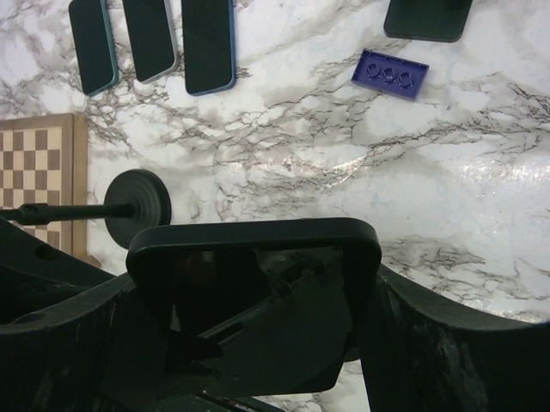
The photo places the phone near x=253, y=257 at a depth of 9.2 centimeters.
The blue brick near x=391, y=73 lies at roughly 31.9 centimeters from the camera.
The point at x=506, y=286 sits 29.0 centimeters from the camera.
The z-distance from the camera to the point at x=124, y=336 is 9.3 centimeters.
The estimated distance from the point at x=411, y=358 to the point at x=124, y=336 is 7.5 centimeters.
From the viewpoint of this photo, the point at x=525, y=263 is 28.4 centimeters away.
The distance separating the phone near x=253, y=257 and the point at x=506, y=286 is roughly 29.1 centimeters.
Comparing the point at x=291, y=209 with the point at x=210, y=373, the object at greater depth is the point at x=291, y=209.
